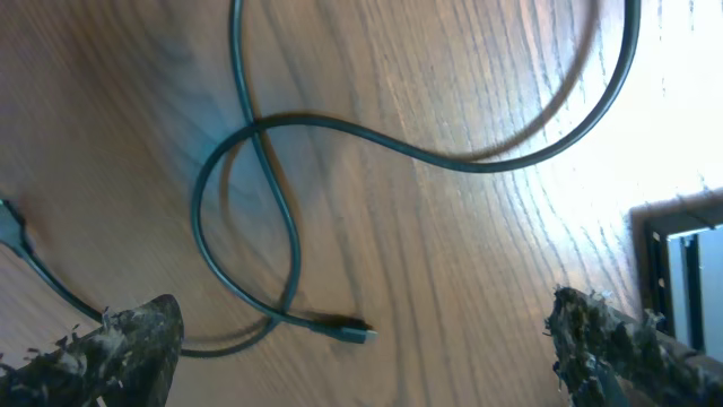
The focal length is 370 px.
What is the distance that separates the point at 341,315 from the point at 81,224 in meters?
0.199

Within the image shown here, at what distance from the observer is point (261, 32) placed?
195mm

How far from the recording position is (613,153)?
18.9 centimetres

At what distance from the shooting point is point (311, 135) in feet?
0.693

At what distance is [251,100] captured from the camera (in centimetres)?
20.9

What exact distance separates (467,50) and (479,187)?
0.239ft

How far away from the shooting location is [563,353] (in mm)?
92

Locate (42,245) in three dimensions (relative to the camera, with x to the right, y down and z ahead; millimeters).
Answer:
(-240, 33, 276)

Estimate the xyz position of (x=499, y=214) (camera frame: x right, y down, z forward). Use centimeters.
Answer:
(8.2, 0.7, 21.0)

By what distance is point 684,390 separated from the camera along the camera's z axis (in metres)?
0.059

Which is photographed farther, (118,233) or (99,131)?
(118,233)

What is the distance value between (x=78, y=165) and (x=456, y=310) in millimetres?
270

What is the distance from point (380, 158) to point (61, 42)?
0.659ft

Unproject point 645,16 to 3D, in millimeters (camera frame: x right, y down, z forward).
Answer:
(131, -85, 166)

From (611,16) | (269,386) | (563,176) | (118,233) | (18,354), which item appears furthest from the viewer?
(18,354)

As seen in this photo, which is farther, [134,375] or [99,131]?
[99,131]

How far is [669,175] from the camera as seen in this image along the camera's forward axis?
0.189 meters

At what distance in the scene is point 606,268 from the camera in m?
0.213

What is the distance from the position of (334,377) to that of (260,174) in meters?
0.163

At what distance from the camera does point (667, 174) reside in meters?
0.189

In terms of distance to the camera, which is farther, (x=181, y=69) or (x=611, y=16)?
(x=181, y=69)

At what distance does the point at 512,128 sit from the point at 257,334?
0.224 meters

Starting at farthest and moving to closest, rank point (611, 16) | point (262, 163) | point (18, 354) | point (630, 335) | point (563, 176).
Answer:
point (18, 354) → point (262, 163) → point (563, 176) → point (611, 16) → point (630, 335)
